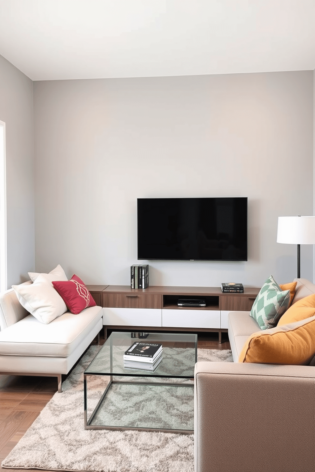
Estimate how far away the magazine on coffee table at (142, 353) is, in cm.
255.7
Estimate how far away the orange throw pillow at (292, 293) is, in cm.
313.1
